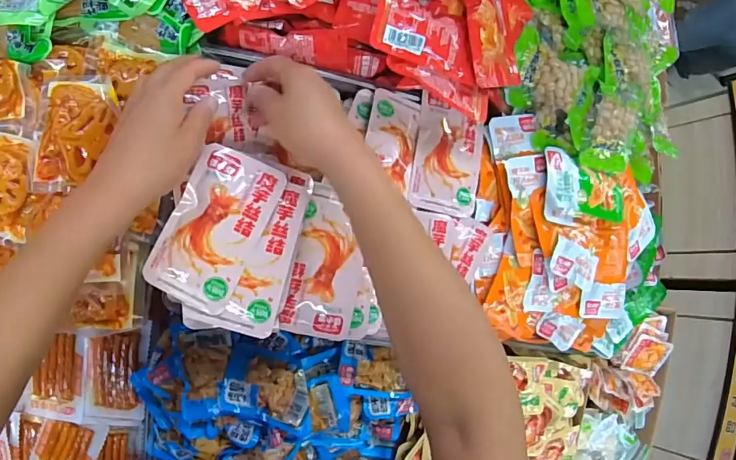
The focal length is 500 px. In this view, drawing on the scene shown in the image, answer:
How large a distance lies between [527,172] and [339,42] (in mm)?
238

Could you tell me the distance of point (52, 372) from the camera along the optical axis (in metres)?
0.424

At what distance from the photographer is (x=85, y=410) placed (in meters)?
0.438

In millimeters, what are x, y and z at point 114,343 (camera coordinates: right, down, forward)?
(-258, 118, 453)

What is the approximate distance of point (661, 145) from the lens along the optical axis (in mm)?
573

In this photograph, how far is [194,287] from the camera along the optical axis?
1.218 feet

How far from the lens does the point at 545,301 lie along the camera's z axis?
53.4 centimetres

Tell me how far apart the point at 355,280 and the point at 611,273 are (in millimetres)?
329

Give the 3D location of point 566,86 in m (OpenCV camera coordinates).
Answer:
(0.219, -0.153, 0.491)

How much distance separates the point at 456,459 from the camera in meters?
0.314

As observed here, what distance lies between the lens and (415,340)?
344 millimetres

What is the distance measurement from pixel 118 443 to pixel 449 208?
1.449 ft

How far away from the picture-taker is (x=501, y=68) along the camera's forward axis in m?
0.478

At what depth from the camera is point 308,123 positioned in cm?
36.8

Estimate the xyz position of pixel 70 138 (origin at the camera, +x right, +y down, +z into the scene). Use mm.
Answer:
(-233, -76, 338)

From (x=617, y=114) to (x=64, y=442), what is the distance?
0.702 meters
